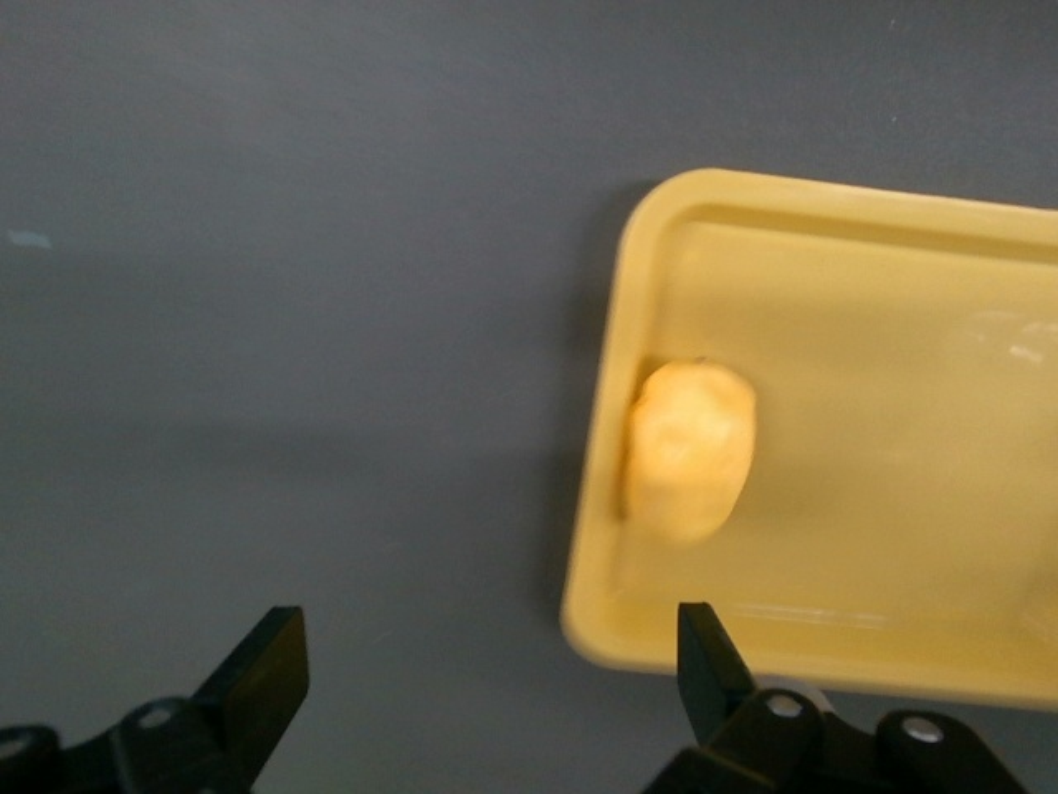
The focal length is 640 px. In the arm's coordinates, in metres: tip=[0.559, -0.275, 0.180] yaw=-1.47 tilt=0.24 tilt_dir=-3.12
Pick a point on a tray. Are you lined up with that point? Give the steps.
Tray: pixel (883, 558)
Spot straight below the gripper: (519, 409)
Error right in the image ≈ 0.206 m
Error up in the image ≈ -0.093 m
Image right, in the arm's axes = (cos(yaw), sin(yaw)) = (cos(-1.47), sin(-1.47)) = (0.101, -0.995)
Image up, in the arm's axes = (-sin(yaw), cos(yaw)) = (0.995, 0.101)
Move = error right · image right + error up · image up = 0.206 · (0.101, -0.995) + (-0.093) · (0.995, 0.101) = (-0.072, -0.214) m
New position = tip + move = (0.559, -0.275) + (-0.072, -0.214) = (0.487, -0.489) m
Distance to move = √((-0.072)² + (-0.214)²) = 0.226 m
Lined up (within 0.02 m)? 0.226 ≥ 0.02, so no
